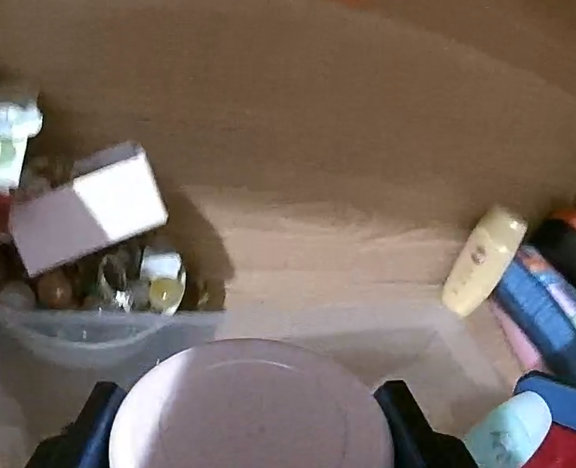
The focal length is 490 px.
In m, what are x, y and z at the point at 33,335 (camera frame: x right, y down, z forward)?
(-0.104, 0.041, 0.180)

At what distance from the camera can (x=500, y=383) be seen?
9.45 inches

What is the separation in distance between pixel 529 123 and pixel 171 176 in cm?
29.4

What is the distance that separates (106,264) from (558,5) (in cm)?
37.0

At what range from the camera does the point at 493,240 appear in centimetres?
37.7

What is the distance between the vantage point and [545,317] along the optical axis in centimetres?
35.7

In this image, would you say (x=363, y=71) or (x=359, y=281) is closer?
(x=363, y=71)

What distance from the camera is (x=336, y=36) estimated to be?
0.28 m

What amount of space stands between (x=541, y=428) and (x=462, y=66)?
250 millimetres

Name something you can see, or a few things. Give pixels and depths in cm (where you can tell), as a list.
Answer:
- clear plastic bin (443, 334)
- round pink compact (252, 441): 9.2 cm

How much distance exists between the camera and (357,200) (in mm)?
357

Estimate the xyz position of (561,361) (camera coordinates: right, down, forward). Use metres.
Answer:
(0.218, 0.096, 0.336)

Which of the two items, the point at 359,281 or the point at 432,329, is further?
the point at 359,281

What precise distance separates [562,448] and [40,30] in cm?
32.3

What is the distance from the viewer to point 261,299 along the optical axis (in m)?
0.37

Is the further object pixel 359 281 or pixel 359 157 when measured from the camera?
pixel 359 281

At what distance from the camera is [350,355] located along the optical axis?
25.9 centimetres

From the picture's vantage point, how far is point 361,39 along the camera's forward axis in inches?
11.17
